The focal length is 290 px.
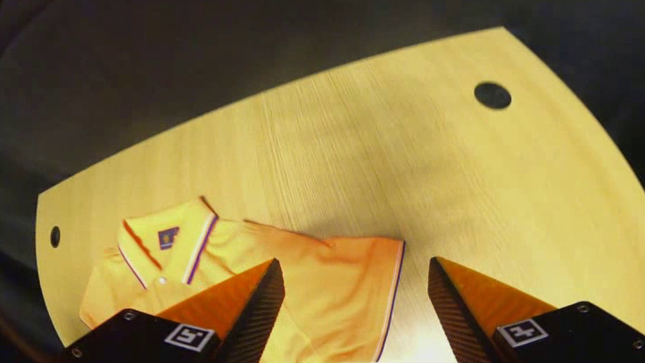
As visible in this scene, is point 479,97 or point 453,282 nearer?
point 453,282

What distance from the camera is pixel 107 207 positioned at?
40.2 cm

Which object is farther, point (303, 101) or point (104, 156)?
point (104, 156)

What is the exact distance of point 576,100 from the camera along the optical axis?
0.27 m

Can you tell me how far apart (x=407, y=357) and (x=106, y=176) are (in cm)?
56.9

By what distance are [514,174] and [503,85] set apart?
0.494ft

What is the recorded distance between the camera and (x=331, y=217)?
0.996 feet

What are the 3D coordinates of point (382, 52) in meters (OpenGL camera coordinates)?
(0.083, 0.208, -0.363)

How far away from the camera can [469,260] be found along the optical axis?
248 millimetres

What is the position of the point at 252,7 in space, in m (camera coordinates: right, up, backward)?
(-0.080, 0.204, -0.244)

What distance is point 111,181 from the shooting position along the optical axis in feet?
1.39

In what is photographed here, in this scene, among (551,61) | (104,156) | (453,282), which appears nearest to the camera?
(453,282)

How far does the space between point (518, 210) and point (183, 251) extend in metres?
0.38

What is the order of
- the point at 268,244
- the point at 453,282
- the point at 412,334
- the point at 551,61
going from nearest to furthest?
the point at 453,282, the point at 412,334, the point at 268,244, the point at 551,61

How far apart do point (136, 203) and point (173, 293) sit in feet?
0.58

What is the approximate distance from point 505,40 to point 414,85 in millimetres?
203

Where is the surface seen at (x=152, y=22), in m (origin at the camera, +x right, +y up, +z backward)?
(-0.191, 0.183, -0.224)

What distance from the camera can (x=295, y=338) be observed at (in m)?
0.26

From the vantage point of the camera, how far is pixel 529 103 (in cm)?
29.3

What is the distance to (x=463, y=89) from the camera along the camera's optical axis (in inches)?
12.78

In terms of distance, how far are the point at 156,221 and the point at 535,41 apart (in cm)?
70.5

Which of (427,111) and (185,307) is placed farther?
(427,111)

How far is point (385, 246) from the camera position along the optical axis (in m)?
0.28
